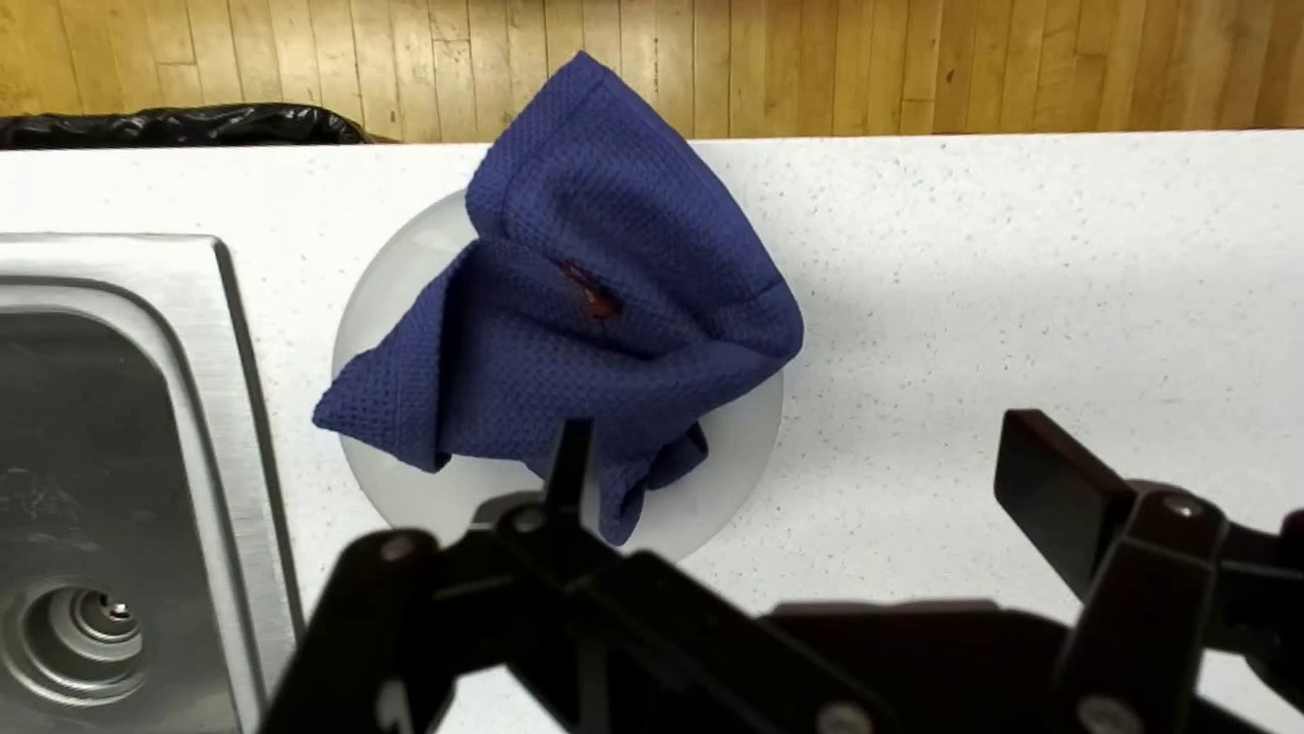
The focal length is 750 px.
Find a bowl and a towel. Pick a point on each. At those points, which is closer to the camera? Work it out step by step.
Bowl: pixel (738, 458), depth ≈ 42.1 cm
Towel: pixel (610, 377), depth ≈ 31.3 cm
Comparison: 31.3 < 42.1
Closer to the camera: towel
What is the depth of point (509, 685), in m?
0.47
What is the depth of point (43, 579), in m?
0.47
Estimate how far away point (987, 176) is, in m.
0.41
